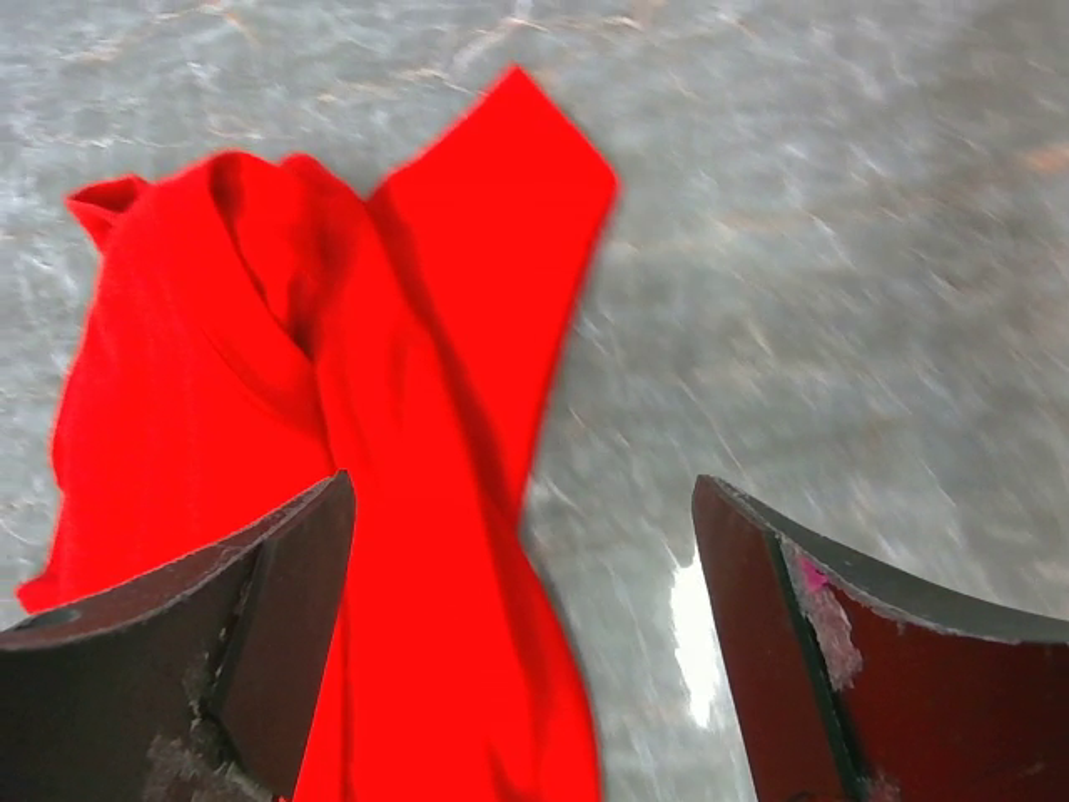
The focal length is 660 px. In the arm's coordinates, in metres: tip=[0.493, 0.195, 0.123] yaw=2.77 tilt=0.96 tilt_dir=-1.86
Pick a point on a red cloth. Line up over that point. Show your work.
Red cloth: at (288, 329)
Going straight down, the gripper lands at: (558, 480)
Offset right in the picture ≈ -0.088 m
Offset up in the picture ≈ 0.053 m
Picture right, in the arm's axes = (cos(yaw), sin(yaw)) = (cos(2.77), sin(2.77)) = (-0.932, 0.363)
Picture up, in the arm's axes = (-sin(yaw), cos(yaw)) = (-0.363, -0.932)
Move = offset right × picture right + offset up × picture up = -0.088 × (-0.932, 0.363) + 0.053 × (-0.363, -0.932) = (0.063, -0.081) m
New position = tip + move = (0.493, 0.195) + (0.063, -0.081) = (0.556, 0.114) m
Distance to move = √(0.063² + (-0.081)²) = 0.103 m
Already lined up (within 0.02 m)? 0.103 ≥ 0.02, so no
